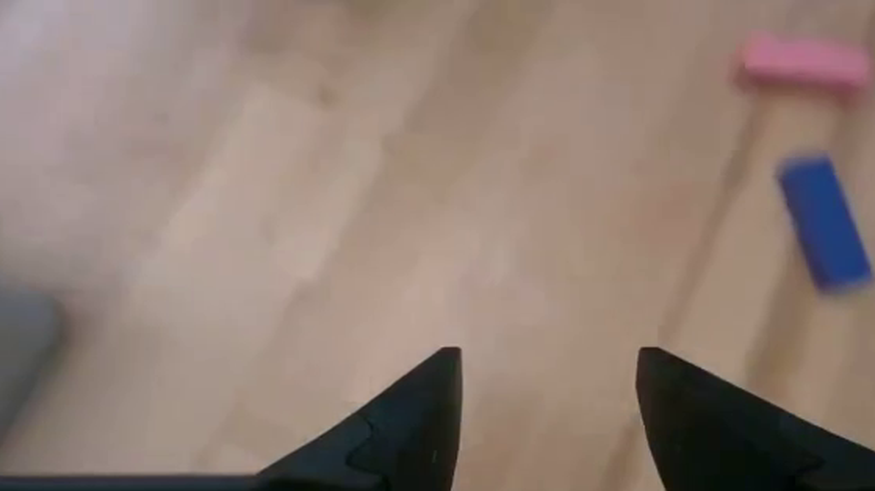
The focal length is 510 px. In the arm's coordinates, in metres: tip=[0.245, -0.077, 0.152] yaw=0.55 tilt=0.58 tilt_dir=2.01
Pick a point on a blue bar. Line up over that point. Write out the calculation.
Blue bar: at (813, 189)
Going straight down, the gripper lands at: (497, 394)
Error right in the image ≈ 0.177 m
Error up in the image ≈ 0.112 m
Image right, in the arm's axes = (cos(yaw), sin(yaw)) = (cos(0.55), sin(0.55)) = (0.853, 0.523)
Image up, in the arm's axes = (-sin(yaw), cos(yaw)) = (-0.523, 0.853)
Move = error right × image right + error up × image up = 0.177 × (0.853, 0.523) + 0.112 × (-0.523, 0.853) = (0.092, 0.188) m
Goal = tip + move = (0.245, -0.077) + (0.092, 0.188) = (0.337, 0.111) m
Length of the move = √(0.092² + 0.188²) = 0.209 m
Lined up before the move (within 0.02 m)? 0.209 ≥ 0.02, so no
